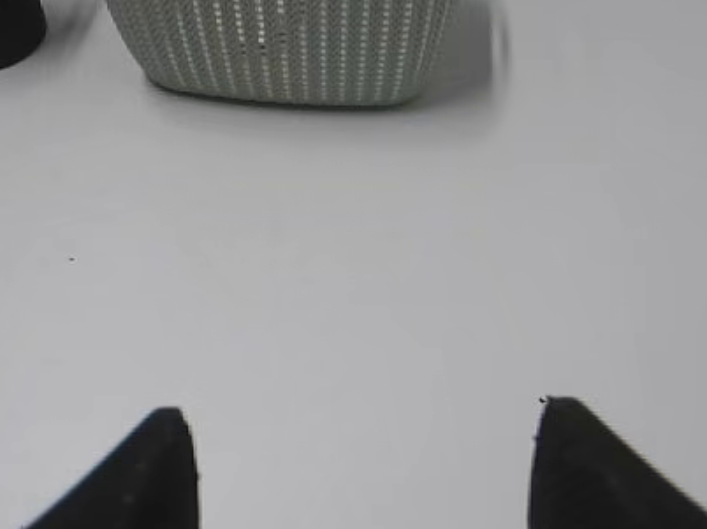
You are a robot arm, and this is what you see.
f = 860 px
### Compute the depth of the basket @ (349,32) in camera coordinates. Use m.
0.446

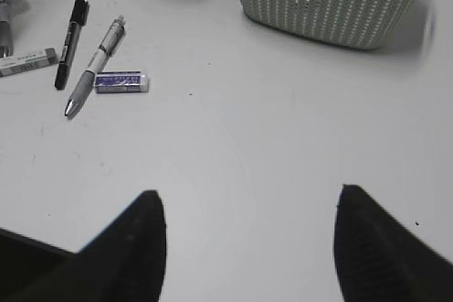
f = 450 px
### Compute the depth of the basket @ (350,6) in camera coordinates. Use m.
0.441

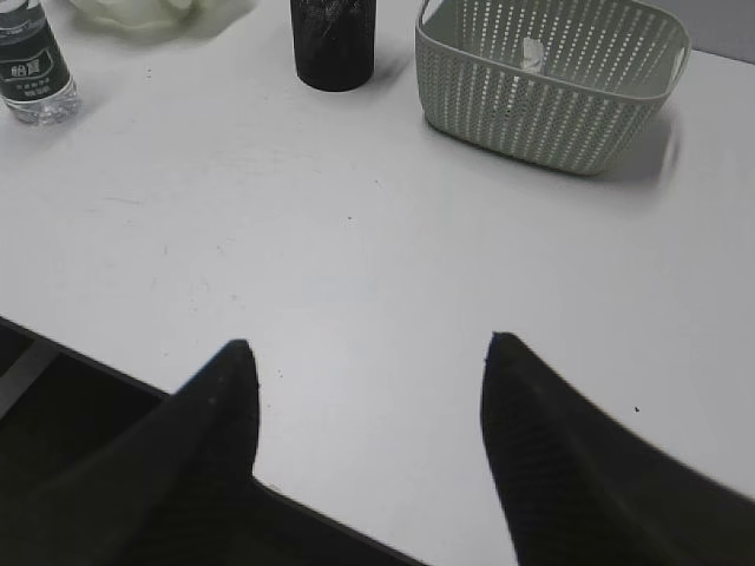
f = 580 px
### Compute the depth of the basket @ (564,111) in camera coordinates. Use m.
0.430

